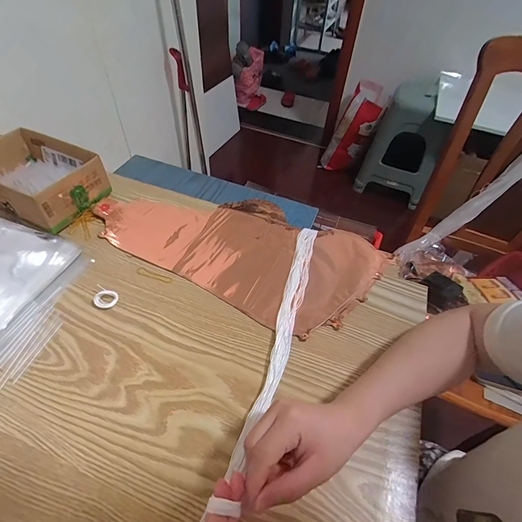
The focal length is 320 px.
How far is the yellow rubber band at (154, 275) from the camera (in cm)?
44.9
